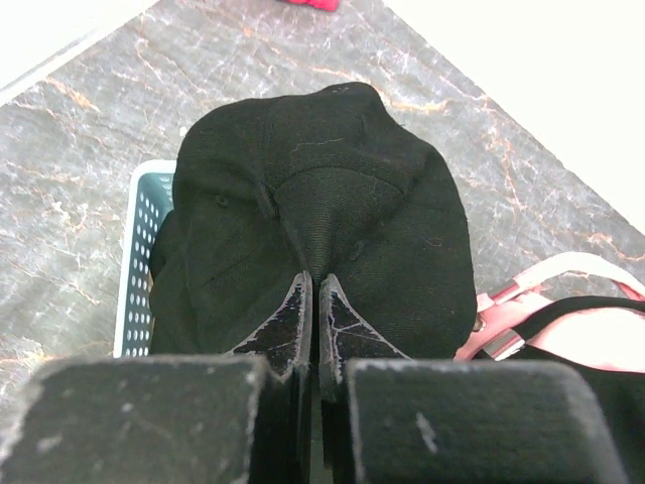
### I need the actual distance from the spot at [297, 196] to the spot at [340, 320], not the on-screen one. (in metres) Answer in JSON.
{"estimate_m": 0.064}

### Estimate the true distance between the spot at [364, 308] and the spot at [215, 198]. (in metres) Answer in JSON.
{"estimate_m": 0.082}

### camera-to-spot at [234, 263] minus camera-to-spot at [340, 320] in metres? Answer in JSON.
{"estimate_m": 0.064}

